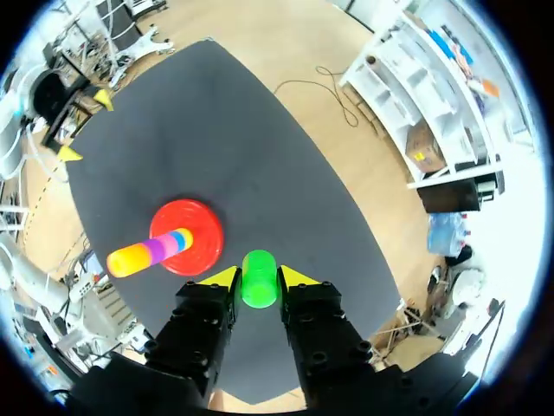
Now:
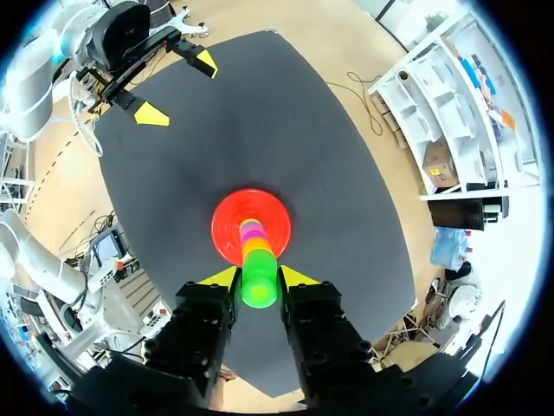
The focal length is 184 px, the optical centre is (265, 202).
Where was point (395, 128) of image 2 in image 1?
[371, 117]
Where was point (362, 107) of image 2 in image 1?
[334, 100]
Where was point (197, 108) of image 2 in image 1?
[138, 130]
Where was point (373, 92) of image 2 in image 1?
[344, 83]
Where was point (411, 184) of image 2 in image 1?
[396, 173]
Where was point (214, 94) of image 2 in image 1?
[151, 114]
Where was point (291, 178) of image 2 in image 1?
[220, 184]
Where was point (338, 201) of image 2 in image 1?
[276, 202]
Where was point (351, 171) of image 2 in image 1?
[290, 167]
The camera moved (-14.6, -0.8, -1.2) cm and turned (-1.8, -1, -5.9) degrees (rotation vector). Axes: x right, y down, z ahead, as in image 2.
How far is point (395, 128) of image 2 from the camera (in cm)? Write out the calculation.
Match in image 1: (371, 117)
Lens distortion: too large to triangulate
Depth by eye ≈ 118.5 cm
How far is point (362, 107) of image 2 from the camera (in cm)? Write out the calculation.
Match in image 1: (334, 100)
Lens distortion: too large to triangulate
Depth by eye ≈ 120.4 cm
